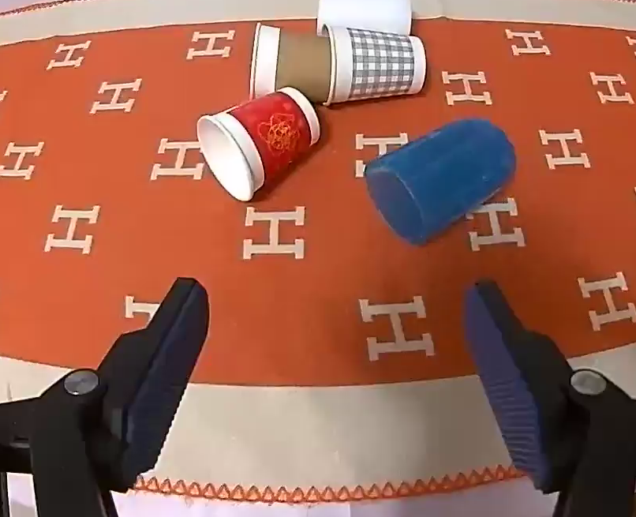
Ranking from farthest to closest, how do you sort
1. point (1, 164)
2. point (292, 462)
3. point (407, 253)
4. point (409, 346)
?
1. point (1, 164)
2. point (407, 253)
3. point (409, 346)
4. point (292, 462)

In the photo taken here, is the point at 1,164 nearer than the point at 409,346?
No

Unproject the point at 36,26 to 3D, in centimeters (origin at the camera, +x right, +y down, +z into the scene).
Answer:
(-38.1, -28.4, 51.1)

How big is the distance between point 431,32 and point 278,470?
0.46 m

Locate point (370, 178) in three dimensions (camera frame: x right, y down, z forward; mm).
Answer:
(41, -62, 373)

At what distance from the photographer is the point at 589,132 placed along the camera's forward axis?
0.42m

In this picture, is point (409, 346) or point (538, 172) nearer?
point (409, 346)

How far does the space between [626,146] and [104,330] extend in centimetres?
51.1

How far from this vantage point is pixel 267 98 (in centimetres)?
37.4

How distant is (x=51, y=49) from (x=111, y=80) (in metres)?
0.12

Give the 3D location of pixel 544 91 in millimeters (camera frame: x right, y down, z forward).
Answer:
(238, -166, 448)

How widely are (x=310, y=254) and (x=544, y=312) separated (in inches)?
7.48

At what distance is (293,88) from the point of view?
1.258ft

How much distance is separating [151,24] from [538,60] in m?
0.45

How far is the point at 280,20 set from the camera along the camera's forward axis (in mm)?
499

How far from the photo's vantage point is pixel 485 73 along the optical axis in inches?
18.06

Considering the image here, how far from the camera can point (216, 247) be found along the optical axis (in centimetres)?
38.4

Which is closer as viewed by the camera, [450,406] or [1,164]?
[450,406]

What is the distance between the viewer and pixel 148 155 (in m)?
0.42

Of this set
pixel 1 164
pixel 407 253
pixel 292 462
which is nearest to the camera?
pixel 292 462

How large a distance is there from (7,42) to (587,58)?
2.422 feet

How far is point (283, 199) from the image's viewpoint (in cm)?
40.0

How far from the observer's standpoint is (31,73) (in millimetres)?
474
